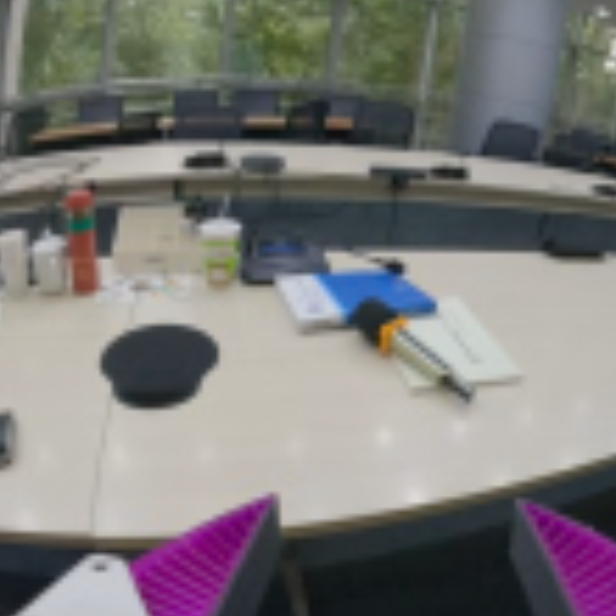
closer to viewer pixel <439, 411> vs pixel <254, 120> - pixel <439, 411>
camera range to pixel <473, 14> - 3.93 meters
pixel <260, 30> depth - 5.05 meters
